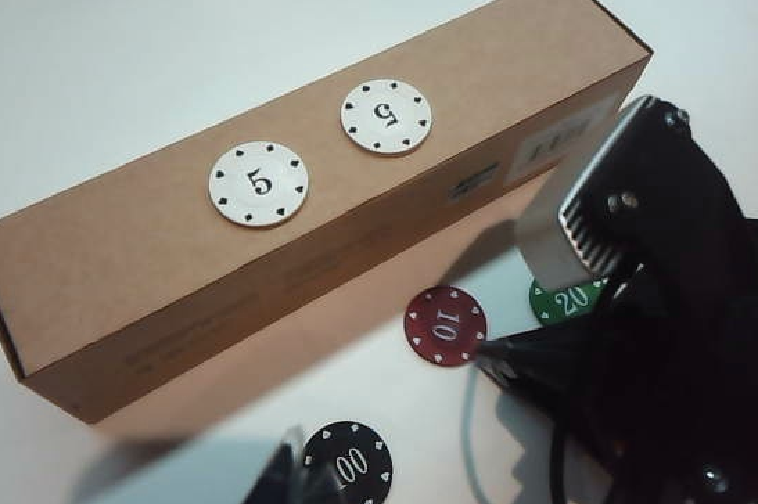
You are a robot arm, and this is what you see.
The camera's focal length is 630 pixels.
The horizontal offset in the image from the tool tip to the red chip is 48mm to the right.
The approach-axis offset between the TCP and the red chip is 170mm.
